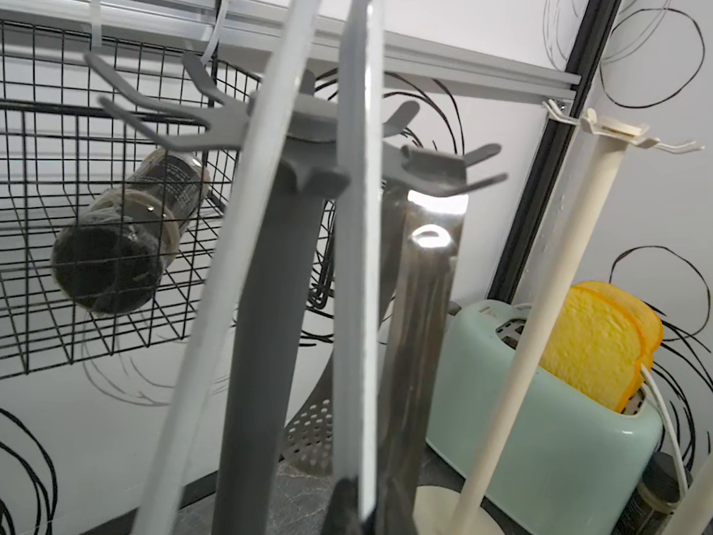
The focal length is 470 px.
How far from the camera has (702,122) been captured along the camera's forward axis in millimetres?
545

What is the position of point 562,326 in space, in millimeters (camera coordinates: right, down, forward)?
(213, 55, 494)

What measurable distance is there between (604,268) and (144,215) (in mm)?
637

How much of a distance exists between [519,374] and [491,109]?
324 millimetres

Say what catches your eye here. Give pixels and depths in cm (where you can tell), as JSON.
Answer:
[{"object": "jar", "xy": [133, 239], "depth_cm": 18.9}, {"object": "pale green toaster", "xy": [536, 437], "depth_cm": 48.1}, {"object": "dark grey rack", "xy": [257, 384]}]

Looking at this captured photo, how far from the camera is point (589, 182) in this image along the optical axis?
0.314 m

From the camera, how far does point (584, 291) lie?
48.3 cm

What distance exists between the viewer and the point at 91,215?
19.0 cm

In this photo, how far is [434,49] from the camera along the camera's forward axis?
0.418m

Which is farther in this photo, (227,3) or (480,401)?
(480,401)

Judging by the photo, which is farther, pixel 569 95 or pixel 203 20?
pixel 569 95

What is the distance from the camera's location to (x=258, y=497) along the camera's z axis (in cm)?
15.9

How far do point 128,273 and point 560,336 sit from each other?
17.04 inches

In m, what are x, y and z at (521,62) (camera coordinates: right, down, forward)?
(0.185, -0.216, 0.513)

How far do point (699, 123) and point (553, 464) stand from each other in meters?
0.411

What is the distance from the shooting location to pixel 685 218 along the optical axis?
1.890 ft

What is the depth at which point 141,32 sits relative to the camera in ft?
0.880

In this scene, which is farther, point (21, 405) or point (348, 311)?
point (21, 405)
